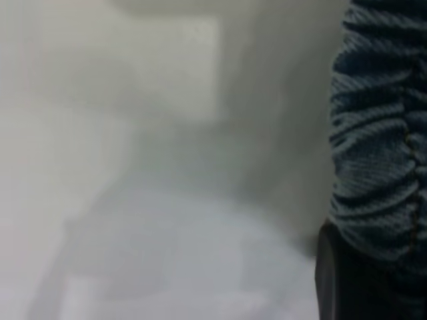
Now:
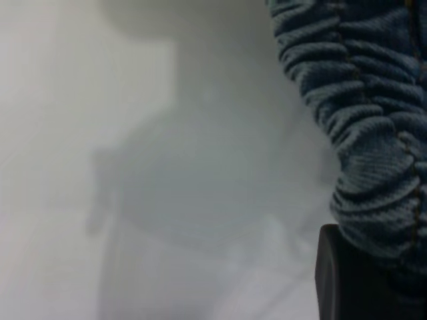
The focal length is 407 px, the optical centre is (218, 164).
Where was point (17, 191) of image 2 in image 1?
out of view
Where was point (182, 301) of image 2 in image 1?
out of view
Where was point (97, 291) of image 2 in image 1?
out of view
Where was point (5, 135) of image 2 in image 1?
out of view
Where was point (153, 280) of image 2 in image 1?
out of view
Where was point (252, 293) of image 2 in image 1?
out of view
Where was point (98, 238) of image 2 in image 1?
out of view
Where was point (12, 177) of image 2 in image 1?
out of view
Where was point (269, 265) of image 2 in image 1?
out of view
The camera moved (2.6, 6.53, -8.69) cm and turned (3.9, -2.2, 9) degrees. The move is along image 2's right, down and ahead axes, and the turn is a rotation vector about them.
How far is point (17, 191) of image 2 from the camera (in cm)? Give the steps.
Match in image 1: out of view, so can't triangulate
Estimated depth ≈ 23.2 cm
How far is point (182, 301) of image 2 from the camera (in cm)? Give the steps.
Match in image 1: out of view, so can't triangulate
Estimated depth ≈ 26.6 cm
